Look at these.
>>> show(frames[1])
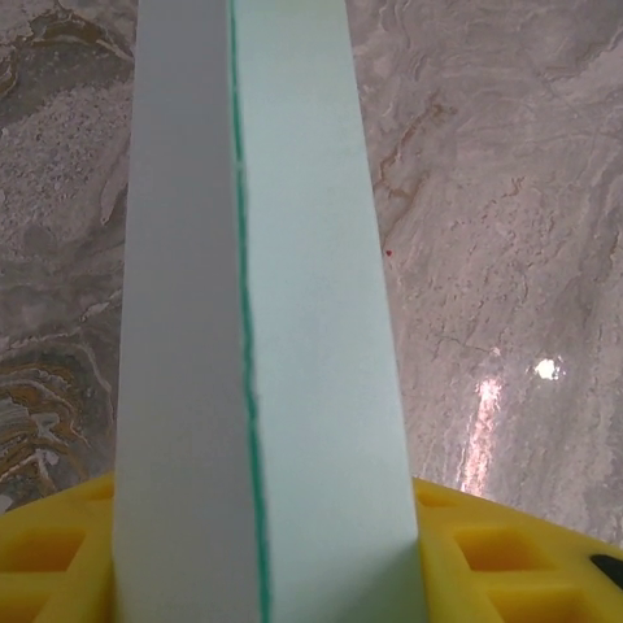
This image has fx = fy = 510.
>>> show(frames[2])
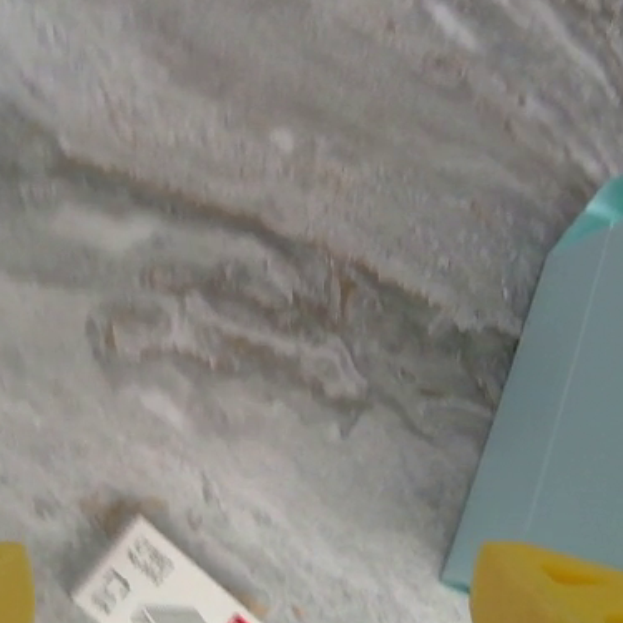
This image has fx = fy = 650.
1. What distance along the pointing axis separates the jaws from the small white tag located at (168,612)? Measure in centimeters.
6.9 cm.
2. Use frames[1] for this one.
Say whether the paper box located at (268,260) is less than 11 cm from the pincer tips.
Yes.
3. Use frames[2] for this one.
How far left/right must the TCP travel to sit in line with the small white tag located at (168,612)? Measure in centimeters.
2.4 cm to the left.
